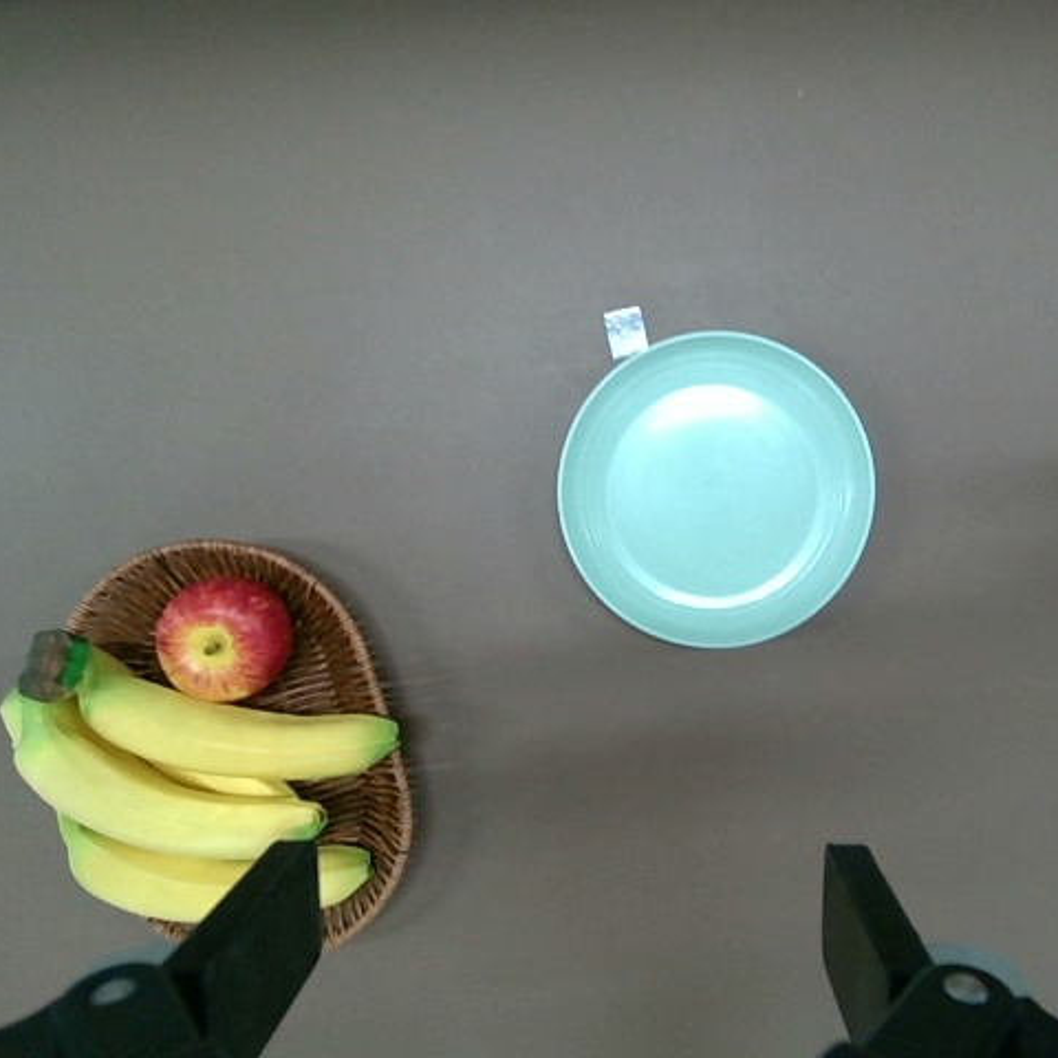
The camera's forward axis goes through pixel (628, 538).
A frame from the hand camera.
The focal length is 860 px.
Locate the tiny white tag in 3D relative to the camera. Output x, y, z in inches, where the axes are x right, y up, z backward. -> (-0.1, 5.5, -21.4)
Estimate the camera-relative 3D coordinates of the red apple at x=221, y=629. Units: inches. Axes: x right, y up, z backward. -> (-9.2, -2.1, -19.3)
